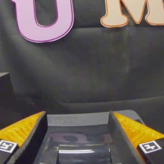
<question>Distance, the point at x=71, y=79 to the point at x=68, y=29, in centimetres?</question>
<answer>I'd say 22.8 centimetres.</answer>
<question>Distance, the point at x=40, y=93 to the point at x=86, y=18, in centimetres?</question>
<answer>I'd say 41.3 centimetres.</answer>
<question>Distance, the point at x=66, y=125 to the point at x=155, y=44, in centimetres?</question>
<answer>I'd say 48.7 centimetres.</answer>
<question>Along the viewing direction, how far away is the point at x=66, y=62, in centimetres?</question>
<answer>Roughly 49.4 centimetres.</answer>
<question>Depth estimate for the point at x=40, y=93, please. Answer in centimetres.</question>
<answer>Approximately 55.7 centimetres.</answer>
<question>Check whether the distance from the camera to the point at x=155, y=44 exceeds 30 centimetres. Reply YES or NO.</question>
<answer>YES</answer>
